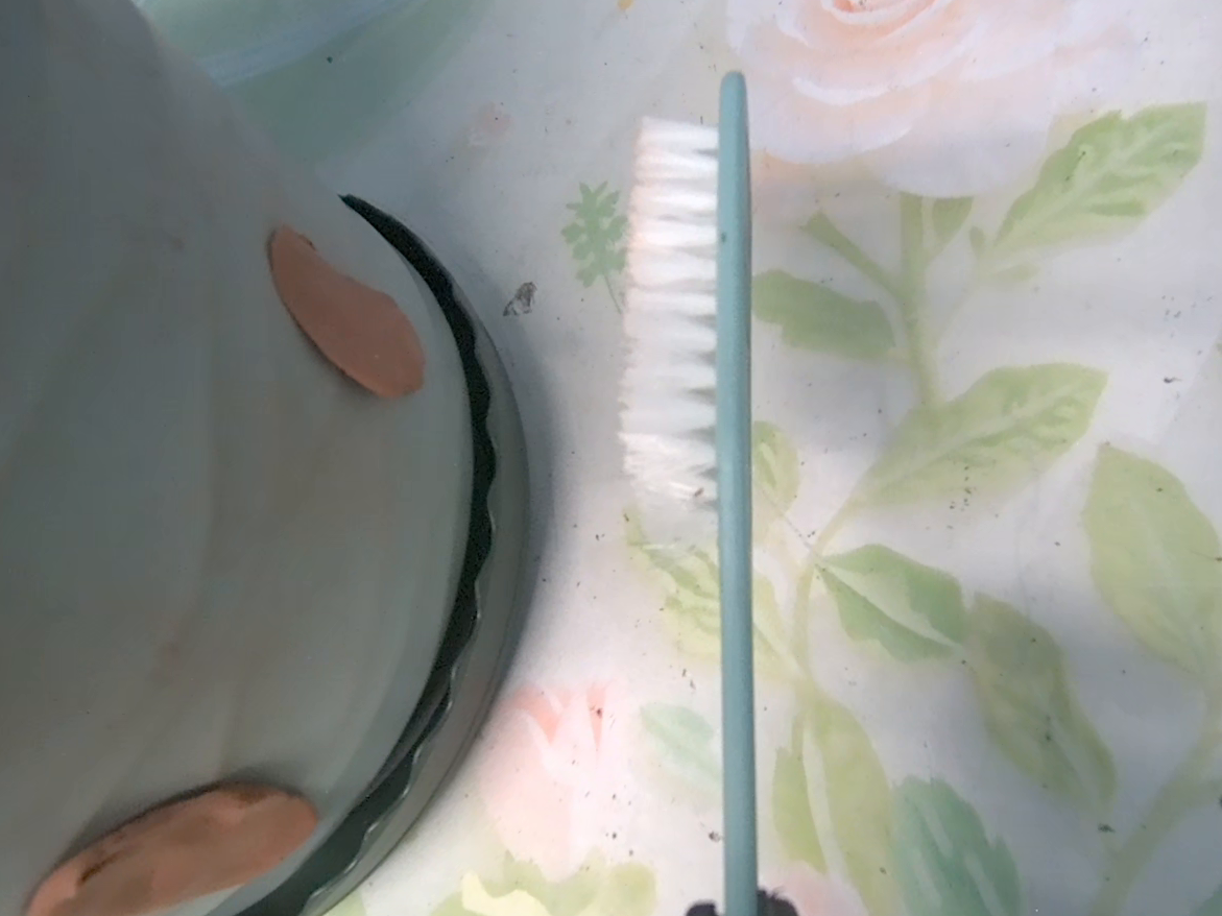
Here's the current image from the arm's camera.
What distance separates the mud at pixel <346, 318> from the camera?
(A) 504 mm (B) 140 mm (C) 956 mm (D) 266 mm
B
